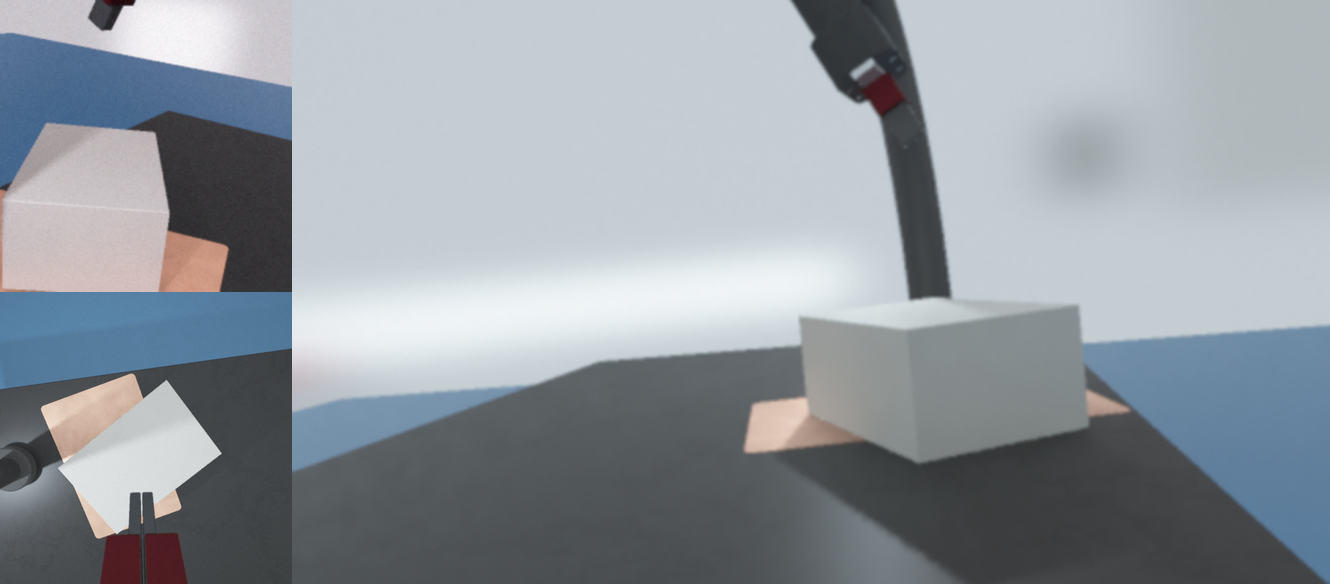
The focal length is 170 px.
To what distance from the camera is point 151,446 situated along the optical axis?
260 mm

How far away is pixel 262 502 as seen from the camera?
0.38 metres

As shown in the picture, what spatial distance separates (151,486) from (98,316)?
0.97 meters

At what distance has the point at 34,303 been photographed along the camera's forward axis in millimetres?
852

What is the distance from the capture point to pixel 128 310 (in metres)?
0.88

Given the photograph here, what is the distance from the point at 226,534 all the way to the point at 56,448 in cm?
42.1

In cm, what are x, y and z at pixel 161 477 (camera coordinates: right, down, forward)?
(2.4, 6.3, 26.6)

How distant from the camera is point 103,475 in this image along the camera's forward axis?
0.26 metres

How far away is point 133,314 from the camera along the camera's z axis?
88.2cm

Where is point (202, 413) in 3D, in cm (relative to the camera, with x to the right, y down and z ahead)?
(11.7, -5.1, 35.1)

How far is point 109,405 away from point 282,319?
3.785 feet

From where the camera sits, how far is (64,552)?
1.216ft

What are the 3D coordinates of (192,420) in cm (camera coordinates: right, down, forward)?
(7.1, -2.7, 25.8)

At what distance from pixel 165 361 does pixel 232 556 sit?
87.3 centimetres

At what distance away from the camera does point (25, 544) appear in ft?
1.20

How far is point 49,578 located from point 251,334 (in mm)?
1308

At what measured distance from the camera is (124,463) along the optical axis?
260 mm
